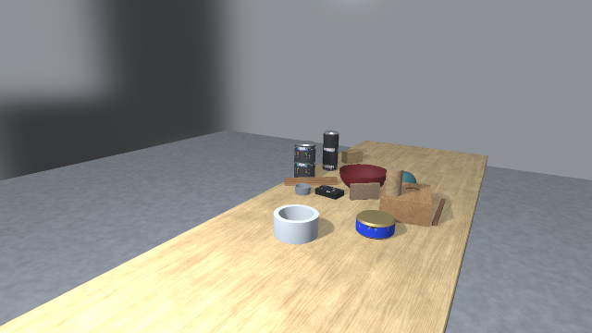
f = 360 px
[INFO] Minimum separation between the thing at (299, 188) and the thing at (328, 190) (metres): 0.012
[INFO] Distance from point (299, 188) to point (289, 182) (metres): 0.086
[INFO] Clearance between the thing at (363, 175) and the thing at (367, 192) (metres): 0.012
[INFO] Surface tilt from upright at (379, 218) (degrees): 90
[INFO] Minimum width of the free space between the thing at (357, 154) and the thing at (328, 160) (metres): 0.073
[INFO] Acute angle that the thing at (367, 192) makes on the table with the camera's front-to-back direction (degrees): 82
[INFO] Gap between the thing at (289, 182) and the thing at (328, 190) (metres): 0.043
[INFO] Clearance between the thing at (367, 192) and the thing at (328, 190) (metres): 0.024
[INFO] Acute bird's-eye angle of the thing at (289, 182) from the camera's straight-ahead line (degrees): 84
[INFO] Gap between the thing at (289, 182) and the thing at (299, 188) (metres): 0.040
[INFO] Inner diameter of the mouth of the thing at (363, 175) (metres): 0.141
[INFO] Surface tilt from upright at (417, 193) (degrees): 86
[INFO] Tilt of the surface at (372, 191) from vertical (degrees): 0
